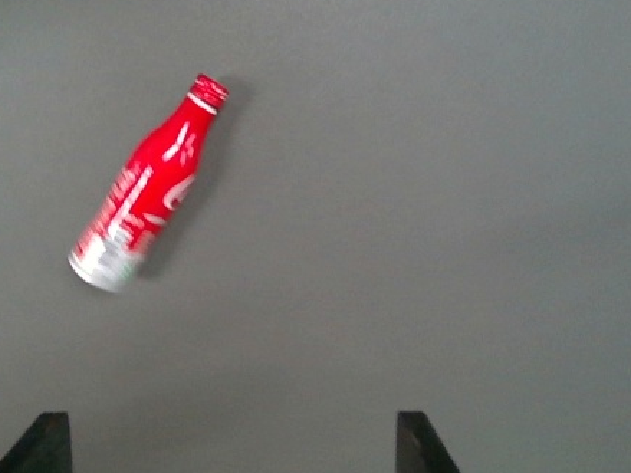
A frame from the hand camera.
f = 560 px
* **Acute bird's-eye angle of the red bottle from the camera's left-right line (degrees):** 54
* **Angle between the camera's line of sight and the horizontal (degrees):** 76
